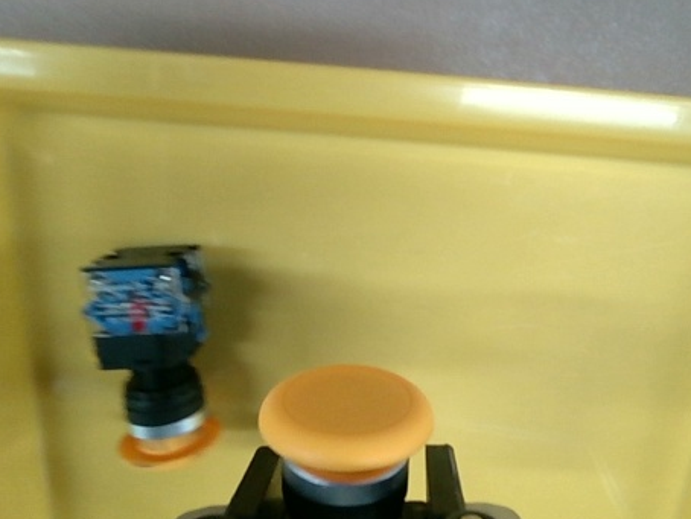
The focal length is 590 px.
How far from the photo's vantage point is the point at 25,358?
0.812 feet

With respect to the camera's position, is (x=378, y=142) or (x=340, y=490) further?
(x=378, y=142)

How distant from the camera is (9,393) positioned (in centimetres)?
24.5

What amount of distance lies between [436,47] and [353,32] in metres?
0.03

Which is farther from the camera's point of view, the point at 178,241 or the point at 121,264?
the point at 178,241

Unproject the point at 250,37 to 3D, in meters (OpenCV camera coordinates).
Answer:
(-0.032, -0.076, 0.206)

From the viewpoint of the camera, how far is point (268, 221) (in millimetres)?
225

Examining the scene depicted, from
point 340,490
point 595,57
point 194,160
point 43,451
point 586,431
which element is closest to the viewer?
point 340,490

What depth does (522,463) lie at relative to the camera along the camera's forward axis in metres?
0.25

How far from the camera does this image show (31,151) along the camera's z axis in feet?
0.73

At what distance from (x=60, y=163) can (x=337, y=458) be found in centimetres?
16.3

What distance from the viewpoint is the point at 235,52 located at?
0.682 feet

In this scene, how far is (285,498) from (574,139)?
13.9 centimetres

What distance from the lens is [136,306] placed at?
208 mm

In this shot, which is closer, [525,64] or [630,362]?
[525,64]

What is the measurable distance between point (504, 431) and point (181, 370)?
0.13 meters

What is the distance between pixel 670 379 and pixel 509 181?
110 millimetres

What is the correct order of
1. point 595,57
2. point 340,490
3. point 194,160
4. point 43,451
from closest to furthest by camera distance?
point 340,490 < point 595,57 < point 194,160 < point 43,451

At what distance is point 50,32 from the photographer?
8.28 inches

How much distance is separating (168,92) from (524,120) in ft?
0.36

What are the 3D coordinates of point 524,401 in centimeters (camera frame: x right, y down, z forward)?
(7.5, 5.9, 24.1)

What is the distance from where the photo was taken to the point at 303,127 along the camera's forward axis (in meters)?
0.21

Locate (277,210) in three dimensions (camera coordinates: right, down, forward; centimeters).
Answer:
(-2.5, -1.8, 22.4)
